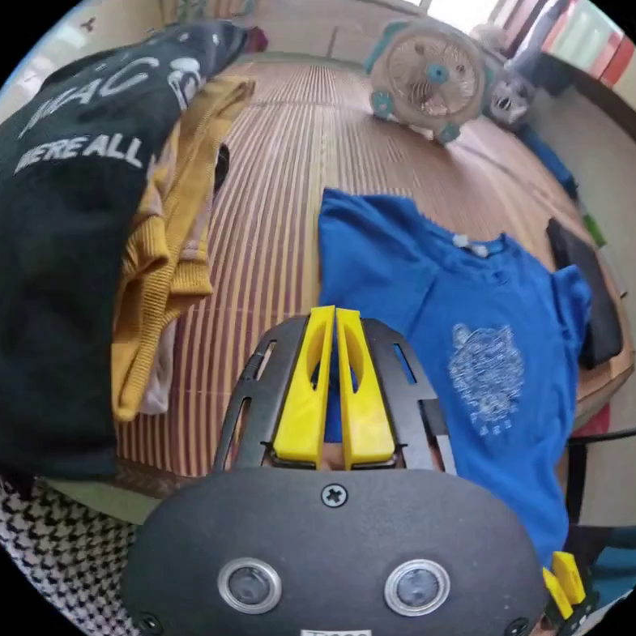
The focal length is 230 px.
What depth would a depth sensor at the camera report for the spot at pixel 219,261? [centimetres] Reply in plain English. Answer: Maybe 22.8 centimeters.
Estimate the distance that separates the spot at pixel 518,364 and the spot at pixel 364,256. [centimetres] Reply in plain English. Answer: That's roughly 27.3 centimeters.
Please report the distance between the lens and the spot at pixel 174,259. [centimetres] Reply in plain English. Answer: About 13.1 centimeters.
For my depth test, please say which of the spot at pixel 268,266 and the spot at pixel 474,202 is the farther object. Reply in plain English. Answer: the spot at pixel 474,202
Judge whether the spot at pixel 518,364 lies more than 51 centimeters away from the camera. (Y/N) Answer: N.
Compute the depth of the spot at pixel 364,256 in camera coordinates. [centimetres] Reply in plain English. Answer: I'd say 24.6 centimeters.
If I'm looking through this camera, how far away is the spot at pixel 372,239? [centimetres] Reply in plain English. Answer: That's 26.1 centimeters.
